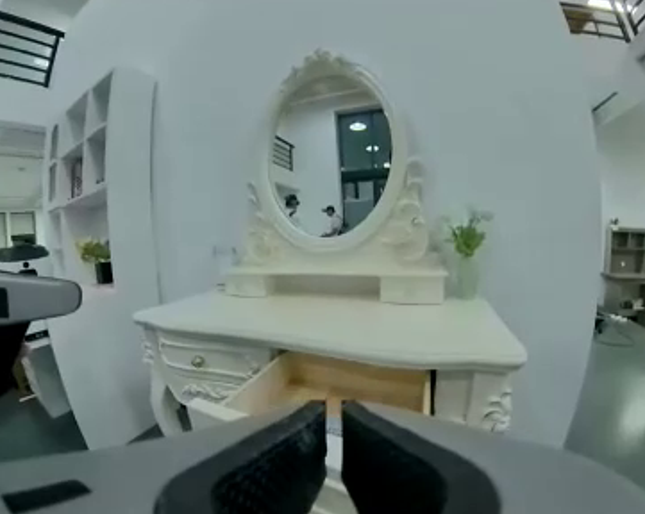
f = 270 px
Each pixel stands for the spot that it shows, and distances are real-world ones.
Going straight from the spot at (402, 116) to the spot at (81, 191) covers 163 cm.
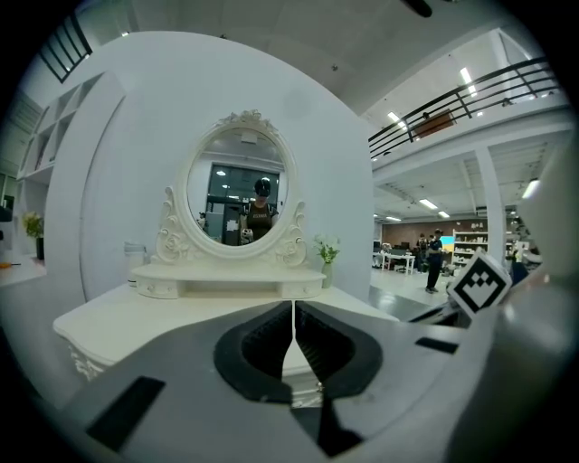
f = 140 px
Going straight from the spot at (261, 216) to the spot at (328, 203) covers 37 cm.
